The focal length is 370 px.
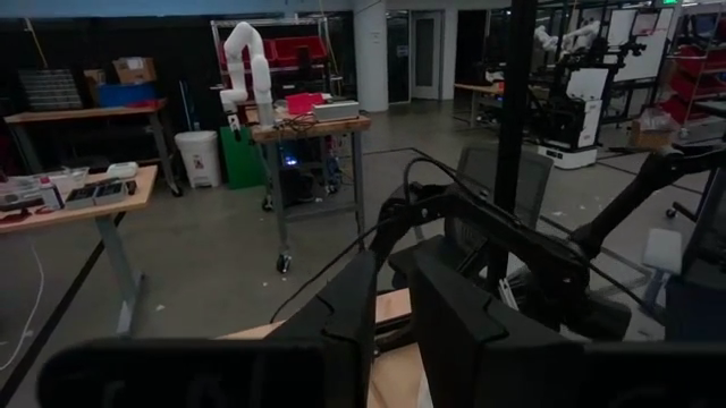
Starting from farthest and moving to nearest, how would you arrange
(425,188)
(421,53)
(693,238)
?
1. (421,53)
2. (693,238)
3. (425,188)

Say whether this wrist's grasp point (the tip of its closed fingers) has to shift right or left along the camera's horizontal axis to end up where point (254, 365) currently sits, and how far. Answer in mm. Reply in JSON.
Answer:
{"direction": "left", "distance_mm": 21}

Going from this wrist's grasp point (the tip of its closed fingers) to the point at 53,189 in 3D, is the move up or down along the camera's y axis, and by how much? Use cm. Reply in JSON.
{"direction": "up", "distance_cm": 11.0}

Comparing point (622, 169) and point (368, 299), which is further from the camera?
point (622, 169)

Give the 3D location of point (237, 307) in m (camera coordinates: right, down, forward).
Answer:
(-0.827, 0.649, 2.367)

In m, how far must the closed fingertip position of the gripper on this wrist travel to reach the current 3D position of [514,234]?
0.475

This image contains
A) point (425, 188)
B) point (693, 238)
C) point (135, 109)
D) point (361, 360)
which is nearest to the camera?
point (361, 360)

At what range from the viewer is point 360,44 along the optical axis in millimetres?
6259

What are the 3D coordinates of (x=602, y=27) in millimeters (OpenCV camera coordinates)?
(2836, -2148, 4333)

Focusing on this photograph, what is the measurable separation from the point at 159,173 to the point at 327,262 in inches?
121.16

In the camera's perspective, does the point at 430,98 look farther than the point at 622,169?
Yes

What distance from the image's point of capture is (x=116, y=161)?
4.447 metres

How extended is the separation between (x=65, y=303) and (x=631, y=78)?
6.311 metres

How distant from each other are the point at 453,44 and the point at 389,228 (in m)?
7.023

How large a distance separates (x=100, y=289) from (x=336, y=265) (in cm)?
171.0

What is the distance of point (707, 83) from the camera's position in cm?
447.6

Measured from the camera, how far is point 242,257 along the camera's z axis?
294.2 cm

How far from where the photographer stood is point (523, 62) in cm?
64.4

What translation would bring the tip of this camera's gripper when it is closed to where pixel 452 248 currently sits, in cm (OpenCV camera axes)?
(42.6, 18.9, 174.2)

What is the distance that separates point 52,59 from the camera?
13.518ft

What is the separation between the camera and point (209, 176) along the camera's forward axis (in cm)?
460.2

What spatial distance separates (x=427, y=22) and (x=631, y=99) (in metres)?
3.582

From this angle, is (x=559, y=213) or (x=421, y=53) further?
(x=421, y=53)

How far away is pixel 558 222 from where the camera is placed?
324.0 centimetres

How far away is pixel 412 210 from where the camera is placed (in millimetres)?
565

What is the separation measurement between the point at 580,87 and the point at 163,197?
16.720 feet

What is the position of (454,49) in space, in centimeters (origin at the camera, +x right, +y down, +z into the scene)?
(164.2, -292.5, 675.2)
